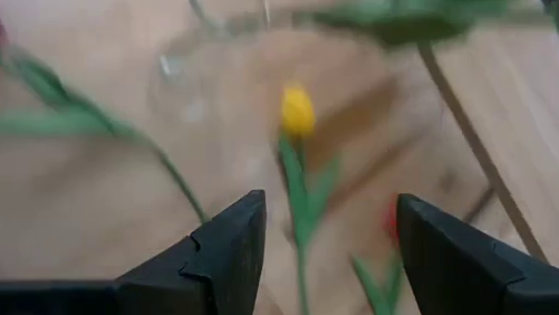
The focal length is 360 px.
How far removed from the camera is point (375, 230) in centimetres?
38.2

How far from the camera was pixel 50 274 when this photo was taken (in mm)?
265

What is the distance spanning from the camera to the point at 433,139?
1.467 ft

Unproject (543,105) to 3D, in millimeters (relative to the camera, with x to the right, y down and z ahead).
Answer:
(239, -47, 308)

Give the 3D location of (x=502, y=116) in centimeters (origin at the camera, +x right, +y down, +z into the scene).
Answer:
(18.1, -3.3, 27.9)

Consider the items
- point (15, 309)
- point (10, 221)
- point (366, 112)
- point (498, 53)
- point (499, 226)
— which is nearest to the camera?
point (15, 309)

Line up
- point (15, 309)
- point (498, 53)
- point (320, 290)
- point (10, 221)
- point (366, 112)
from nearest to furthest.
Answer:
point (15, 309)
point (10, 221)
point (498, 53)
point (320, 290)
point (366, 112)

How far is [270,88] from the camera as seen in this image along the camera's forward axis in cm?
36.5

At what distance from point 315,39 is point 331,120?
3.71 inches

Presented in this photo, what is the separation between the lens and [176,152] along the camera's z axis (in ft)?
1.038

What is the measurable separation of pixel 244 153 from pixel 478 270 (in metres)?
0.286

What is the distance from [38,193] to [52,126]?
0.166 ft

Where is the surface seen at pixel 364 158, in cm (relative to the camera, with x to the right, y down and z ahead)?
(9.4, 0.0, 39.5)

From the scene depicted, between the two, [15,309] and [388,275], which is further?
[388,275]

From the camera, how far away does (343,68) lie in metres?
0.409

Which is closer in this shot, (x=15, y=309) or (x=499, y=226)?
(x=15, y=309)

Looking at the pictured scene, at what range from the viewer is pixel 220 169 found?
0.329 metres

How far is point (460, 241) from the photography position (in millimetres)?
72

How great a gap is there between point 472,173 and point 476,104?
9.04 inches

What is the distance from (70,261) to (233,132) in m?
0.162

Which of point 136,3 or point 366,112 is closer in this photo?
point 136,3

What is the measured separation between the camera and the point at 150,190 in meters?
0.302

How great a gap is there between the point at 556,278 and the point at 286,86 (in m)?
0.331
